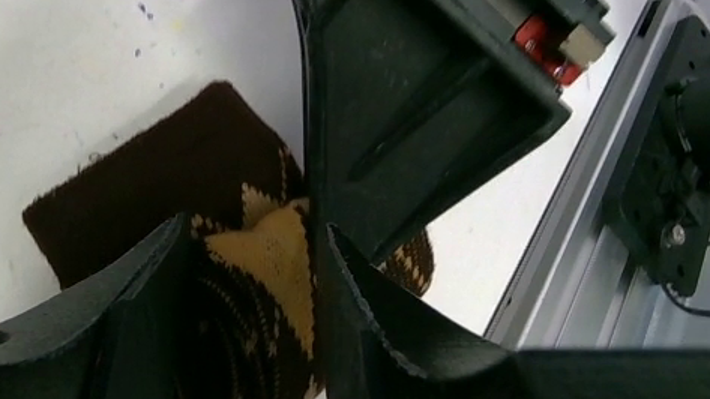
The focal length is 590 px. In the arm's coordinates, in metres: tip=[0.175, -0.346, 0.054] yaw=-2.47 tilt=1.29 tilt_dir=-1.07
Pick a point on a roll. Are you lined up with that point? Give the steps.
Roll: at (249, 312)
Where the gripper would land if lowered straight down: (239, 239)
Gap right in the picture ≈ 0.001 m
Gap up in the picture ≈ -0.019 m
Picture right, in the arm's axes = (cos(yaw), sin(yaw)) = (cos(-2.47), sin(-2.47)) = (-0.783, -0.622)
Picture up, in the arm's axes = (-sin(yaw), cos(yaw)) = (0.622, -0.783)
Move = gap right × picture right + gap up × picture up = 0.001 × (-0.783, -0.622) + (-0.019) × (0.622, -0.783) = (-0.013, 0.014) m
New position = tip + move = (0.175, -0.346) + (-0.013, 0.014) = (0.162, -0.332) m
Length of the move = √((-0.013)² + 0.014²) = 0.019 m
Lined up (within 0.02 m)? 0.019 < 0.02, so yes
